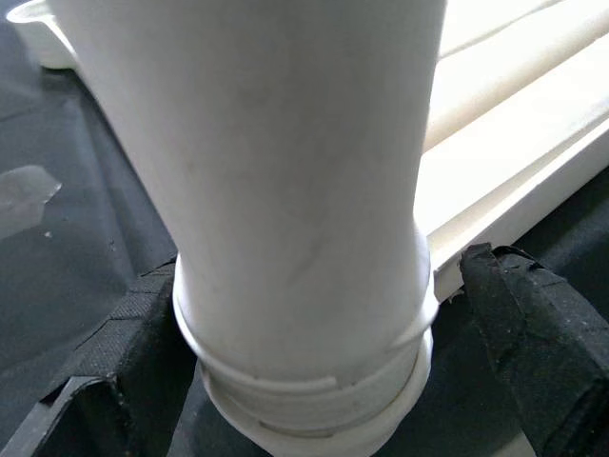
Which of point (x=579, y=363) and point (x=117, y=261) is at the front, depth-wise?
point (x=579, y=363)

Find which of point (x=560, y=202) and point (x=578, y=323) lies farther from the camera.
point (x=560, y=202)

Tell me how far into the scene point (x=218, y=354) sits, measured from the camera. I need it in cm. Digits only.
6.6

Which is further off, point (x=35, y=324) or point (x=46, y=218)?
point (x=46, y=218)

